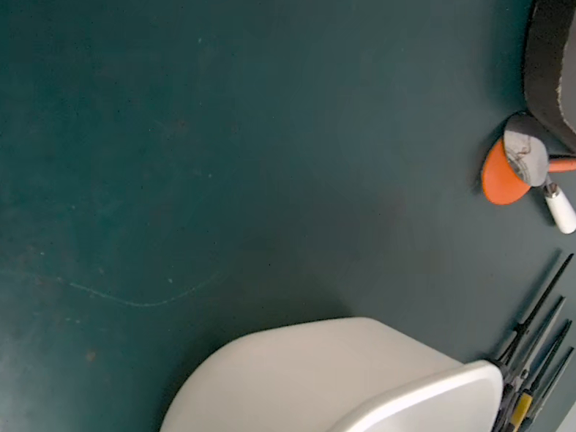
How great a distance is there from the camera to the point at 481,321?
14.95 inches

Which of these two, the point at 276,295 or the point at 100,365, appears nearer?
the point at 100,365

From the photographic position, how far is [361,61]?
0.19 meters

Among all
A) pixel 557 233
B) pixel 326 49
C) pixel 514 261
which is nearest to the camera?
pixel 326 49

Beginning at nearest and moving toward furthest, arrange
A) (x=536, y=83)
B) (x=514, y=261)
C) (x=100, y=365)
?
(x=100, y=365), (x=536, y=83), (x=514, y=261)

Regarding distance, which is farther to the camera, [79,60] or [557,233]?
[557,233]

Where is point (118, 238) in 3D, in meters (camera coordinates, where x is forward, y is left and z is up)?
(0.140, 0.051, -0.006)

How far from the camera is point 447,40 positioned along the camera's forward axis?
22.5cm

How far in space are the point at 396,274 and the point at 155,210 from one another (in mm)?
155

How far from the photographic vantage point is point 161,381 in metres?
0.17

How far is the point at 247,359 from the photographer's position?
0.566ft

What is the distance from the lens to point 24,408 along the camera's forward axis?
0.13 m

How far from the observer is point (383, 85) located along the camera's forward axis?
204 millimetres

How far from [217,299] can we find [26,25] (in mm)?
104

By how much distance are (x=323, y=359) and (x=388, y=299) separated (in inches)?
4.10

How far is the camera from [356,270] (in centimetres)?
23.6

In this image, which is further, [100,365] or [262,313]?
[262,313]

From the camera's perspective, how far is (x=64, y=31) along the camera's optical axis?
0.11 meters

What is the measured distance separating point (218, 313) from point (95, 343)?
0.161ft

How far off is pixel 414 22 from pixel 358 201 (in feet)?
0.22

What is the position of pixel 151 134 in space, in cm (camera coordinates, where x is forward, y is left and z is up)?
(13.7, 4.0, 2.1)

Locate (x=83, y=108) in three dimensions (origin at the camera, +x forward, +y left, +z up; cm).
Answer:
(12.1, 5.3, 2.5)

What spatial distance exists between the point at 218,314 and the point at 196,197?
0.05m
